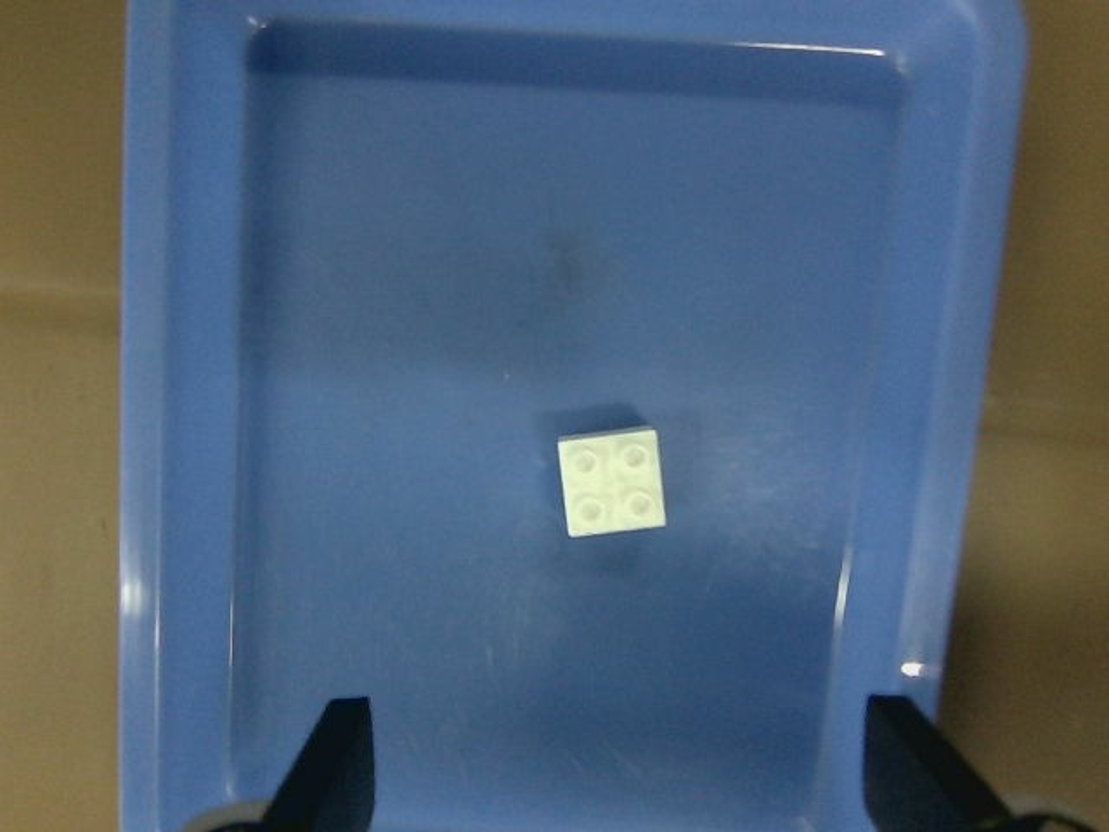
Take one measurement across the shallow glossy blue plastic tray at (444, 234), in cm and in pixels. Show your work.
Actual size: about 26.3 cm
Opposite edges: (125, 416), (974, 416)
Size in pixels = 974 - 125 = 849 px
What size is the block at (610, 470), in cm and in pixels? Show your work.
Actual size: about 3.2 cm
Opposite edges: (606, 433), (617, 531)
Size in pixels = sqrt((617 - 606)^2 + (531 - 433)^2) = 99 px
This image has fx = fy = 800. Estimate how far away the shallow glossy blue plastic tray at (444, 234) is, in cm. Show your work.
Distance = focal length * actual size / size in pixels = 800 * 26.3 / 849 = 24.8 cm
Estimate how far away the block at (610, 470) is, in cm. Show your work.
Distance = focal length * actual size / size in pixels = 800 * 3.2 / 99 = 25.9 cm
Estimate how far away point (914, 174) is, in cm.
25.8
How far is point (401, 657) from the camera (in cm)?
28.5
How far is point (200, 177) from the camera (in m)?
0.26
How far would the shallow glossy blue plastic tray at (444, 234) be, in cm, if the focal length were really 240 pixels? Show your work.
Distance = focal length * actual size / size in pixels = 240 * 26.3 / 849 = 7.4 cm
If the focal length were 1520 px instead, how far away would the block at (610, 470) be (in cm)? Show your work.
Distance = focal length * actual size / size in pixels = 1520 * 3.2 / 99 = 49.1 cm
